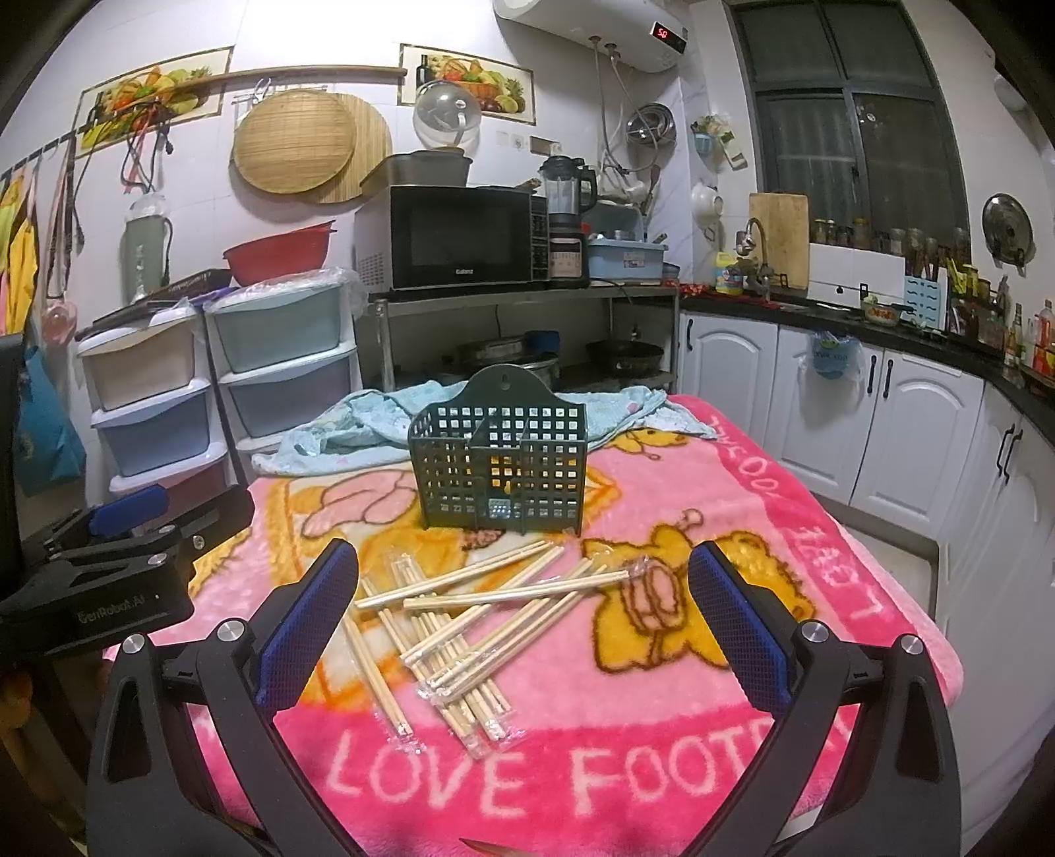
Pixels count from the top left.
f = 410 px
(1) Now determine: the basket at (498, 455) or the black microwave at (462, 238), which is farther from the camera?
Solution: black microwave
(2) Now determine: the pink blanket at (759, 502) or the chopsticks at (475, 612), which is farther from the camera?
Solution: pink blanket
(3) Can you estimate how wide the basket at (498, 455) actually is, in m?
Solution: 0.174
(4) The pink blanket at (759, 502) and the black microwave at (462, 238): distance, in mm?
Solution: 857
